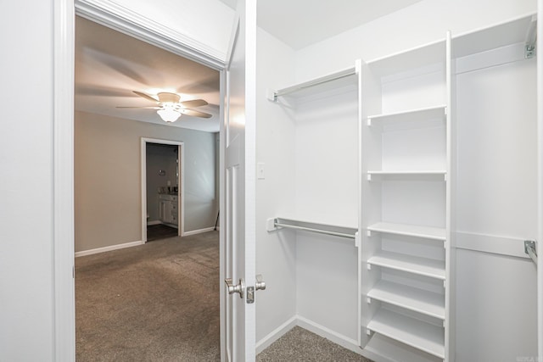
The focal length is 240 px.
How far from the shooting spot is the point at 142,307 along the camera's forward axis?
2.57 metres

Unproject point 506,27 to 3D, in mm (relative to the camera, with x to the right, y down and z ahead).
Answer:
(1155, -753, 1193)

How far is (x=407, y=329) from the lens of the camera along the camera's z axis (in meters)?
1.49

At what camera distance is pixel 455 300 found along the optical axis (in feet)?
4.86

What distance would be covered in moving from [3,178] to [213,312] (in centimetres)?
210

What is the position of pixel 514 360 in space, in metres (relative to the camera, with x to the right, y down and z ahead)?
(1.35, 1.00, 1.35)

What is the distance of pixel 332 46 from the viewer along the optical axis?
2.04 m

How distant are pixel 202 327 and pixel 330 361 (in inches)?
45.0

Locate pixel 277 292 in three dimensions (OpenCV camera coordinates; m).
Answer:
(0.05, 0.95, 2.06)

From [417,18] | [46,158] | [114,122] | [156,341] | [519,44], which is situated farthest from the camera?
[114,122]

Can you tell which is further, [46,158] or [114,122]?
[114,122]

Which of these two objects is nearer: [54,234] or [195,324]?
[54,234]

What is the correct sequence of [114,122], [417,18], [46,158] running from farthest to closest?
[114,122] → [417,18] → [46,158]

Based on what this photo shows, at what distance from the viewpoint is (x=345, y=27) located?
6.24ft

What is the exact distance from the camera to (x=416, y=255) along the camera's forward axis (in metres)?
1.64

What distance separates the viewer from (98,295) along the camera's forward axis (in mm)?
2814

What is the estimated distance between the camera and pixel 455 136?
4.79 feet

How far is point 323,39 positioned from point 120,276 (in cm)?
378

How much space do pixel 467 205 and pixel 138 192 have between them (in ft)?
16.5

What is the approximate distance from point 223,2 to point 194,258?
365cm

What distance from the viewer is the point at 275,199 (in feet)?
6.72

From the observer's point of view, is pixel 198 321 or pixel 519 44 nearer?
pixel 519 44

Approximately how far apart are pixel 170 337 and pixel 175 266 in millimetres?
1743
